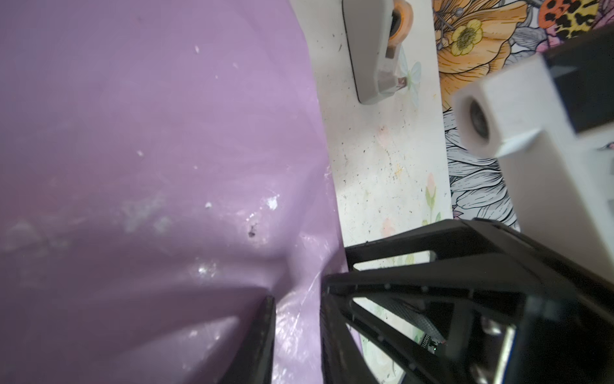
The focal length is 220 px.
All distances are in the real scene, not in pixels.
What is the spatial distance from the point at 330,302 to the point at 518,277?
0.07 meters

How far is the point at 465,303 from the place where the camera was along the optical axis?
0.09 metres

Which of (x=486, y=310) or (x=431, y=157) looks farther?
(x=431, y=157)

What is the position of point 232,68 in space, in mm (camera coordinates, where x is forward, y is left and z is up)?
(71, 25, 38)

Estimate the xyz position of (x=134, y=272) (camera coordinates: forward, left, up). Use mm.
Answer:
(59, 48, -21)

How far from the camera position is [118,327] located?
5.8 centimetres

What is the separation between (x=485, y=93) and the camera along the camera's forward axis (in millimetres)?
94

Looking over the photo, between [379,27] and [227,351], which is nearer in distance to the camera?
[227,351]

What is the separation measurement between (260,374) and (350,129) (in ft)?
0.78

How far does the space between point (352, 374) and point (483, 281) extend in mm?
59

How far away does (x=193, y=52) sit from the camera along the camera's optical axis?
0.204 ft

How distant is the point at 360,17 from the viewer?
0.24m

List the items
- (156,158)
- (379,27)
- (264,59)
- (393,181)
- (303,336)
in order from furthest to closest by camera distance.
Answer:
(393,181)
(379,27)
(303,336)
(264,59)
(156,158)

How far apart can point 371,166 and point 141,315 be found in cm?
27.1

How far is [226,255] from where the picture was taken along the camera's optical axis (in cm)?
7.8

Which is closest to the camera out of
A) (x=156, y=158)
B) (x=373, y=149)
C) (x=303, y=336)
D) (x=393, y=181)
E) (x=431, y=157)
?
(x=156, y=158)

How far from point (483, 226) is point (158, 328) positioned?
0.513ft

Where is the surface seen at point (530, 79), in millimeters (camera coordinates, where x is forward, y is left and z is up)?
(82, -82, 39)

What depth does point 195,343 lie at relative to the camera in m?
0.07

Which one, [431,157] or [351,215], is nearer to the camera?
[351,215]

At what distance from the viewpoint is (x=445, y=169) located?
0.51 metres

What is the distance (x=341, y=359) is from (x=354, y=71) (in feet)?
0.89

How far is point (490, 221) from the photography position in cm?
13.6
